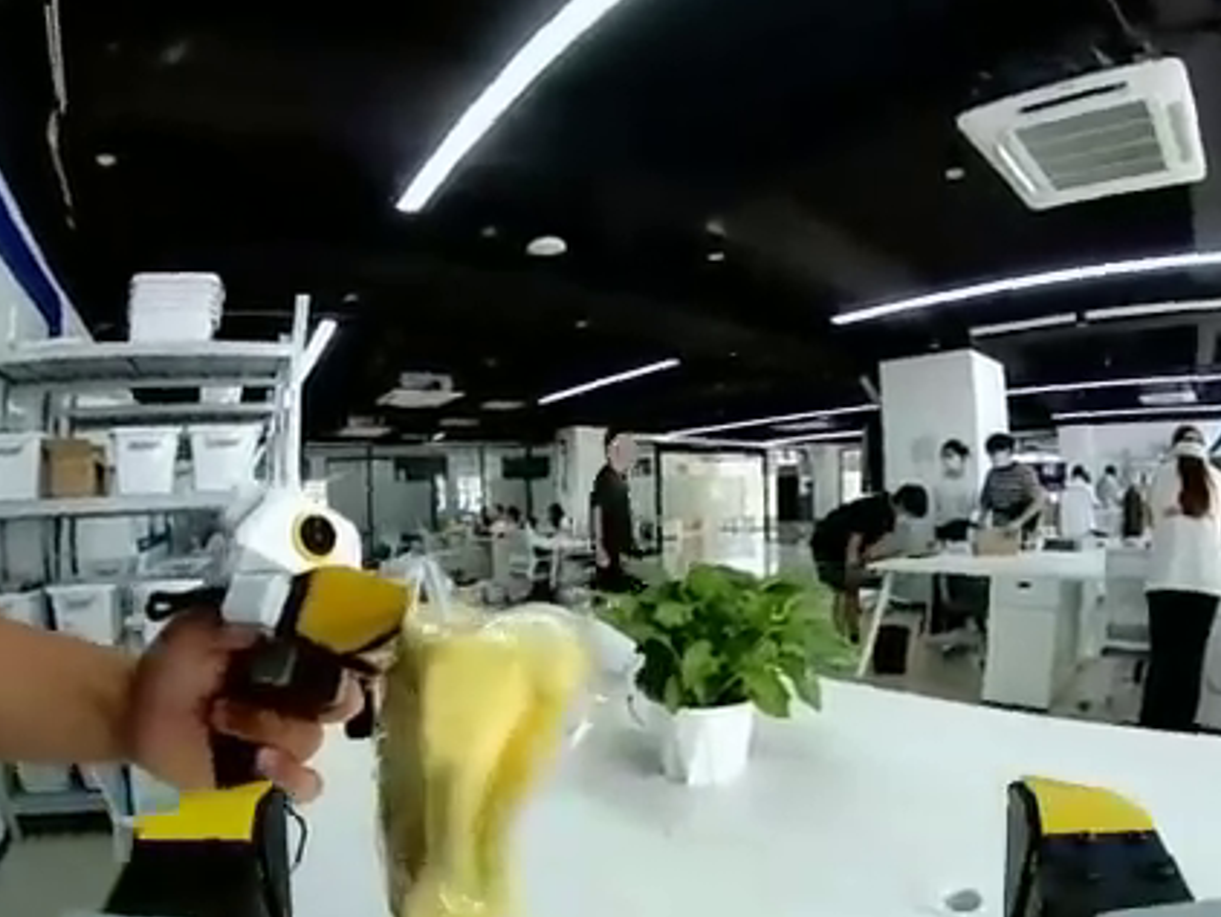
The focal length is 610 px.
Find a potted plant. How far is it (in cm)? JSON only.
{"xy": [730, 640], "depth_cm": 79.3}
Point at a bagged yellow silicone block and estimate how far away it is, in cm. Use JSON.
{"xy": [484, 689], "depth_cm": 12.4}
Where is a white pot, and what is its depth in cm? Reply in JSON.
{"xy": [704, 739], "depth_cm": 80.7}
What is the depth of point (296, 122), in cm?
194.6
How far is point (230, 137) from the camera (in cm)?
188.6
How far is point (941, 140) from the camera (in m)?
2.14
